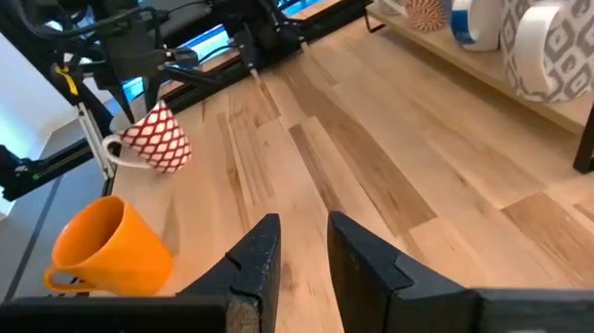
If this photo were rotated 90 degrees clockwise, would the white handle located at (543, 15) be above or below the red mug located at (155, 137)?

below

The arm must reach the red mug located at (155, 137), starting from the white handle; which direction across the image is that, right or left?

left

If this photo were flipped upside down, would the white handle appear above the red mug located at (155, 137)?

no

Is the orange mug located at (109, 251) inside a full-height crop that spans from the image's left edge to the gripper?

yes

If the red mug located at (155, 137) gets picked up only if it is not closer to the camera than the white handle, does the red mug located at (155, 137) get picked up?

yes

